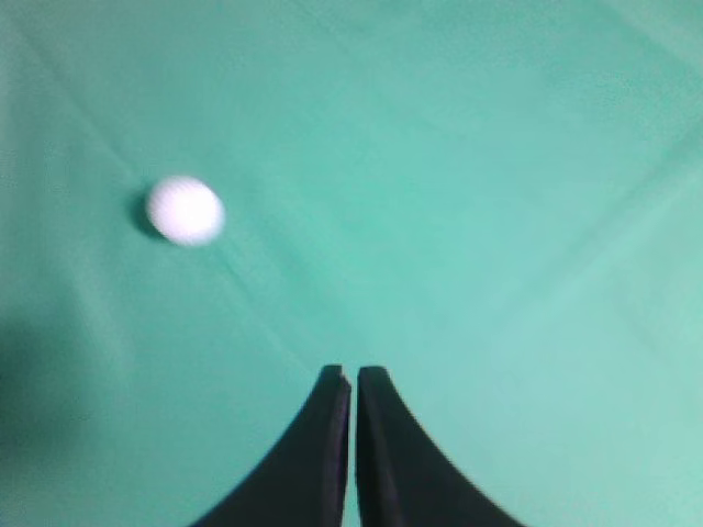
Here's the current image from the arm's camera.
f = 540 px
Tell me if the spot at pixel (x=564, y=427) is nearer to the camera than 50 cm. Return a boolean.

True

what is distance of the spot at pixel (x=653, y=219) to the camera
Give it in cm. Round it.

35

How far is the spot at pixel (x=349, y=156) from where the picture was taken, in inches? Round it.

15

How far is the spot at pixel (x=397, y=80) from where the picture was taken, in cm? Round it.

39

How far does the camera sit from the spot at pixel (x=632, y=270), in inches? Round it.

13

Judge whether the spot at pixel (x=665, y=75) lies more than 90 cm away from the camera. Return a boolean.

False

